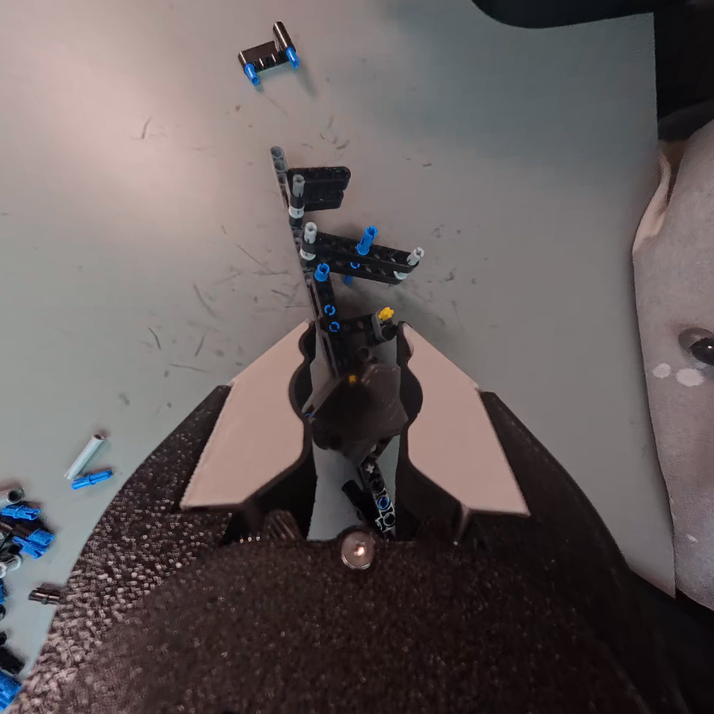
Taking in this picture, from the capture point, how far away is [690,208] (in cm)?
16.4

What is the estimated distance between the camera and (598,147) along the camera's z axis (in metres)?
0.194

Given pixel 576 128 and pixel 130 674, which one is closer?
pixel 130 674

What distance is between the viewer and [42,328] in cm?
16.1

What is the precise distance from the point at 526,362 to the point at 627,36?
0.236 metres

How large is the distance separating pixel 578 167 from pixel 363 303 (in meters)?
0.166

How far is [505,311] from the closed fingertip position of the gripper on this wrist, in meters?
0.095

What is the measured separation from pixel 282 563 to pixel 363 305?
0.466ft

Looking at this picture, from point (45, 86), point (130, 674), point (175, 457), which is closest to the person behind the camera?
point (130, 674)

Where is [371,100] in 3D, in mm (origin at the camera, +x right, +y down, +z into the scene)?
(9, -160, 187)

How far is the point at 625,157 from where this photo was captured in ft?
0.640

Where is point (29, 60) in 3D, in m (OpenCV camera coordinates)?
(-0.189, -0.171, 0.173)

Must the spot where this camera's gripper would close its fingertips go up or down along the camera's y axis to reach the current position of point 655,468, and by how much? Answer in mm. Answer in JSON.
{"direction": "down", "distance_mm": 81}

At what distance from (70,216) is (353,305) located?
166 millimetres

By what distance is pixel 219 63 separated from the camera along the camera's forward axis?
181mm

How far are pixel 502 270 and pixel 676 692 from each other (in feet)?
0.771

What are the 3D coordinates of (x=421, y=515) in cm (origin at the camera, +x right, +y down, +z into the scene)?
(1.6, 4.0, 7.5)

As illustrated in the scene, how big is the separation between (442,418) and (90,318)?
190 millimetres

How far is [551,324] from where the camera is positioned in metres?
0.182

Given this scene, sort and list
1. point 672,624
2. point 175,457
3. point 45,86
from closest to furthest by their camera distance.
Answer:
1. point 175,457
2. point 672,624
3. point 45,86

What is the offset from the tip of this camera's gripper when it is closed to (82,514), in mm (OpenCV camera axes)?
(-141, 96, 1)

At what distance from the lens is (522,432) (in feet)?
0.260

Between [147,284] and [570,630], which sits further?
[147,284]

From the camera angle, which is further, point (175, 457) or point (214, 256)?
point (214, 256)

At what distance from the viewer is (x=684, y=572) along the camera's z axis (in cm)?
17.1

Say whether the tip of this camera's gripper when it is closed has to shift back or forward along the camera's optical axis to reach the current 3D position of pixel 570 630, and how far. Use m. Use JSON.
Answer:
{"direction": "back", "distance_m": 0.110}

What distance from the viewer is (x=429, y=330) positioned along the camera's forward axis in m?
0.177
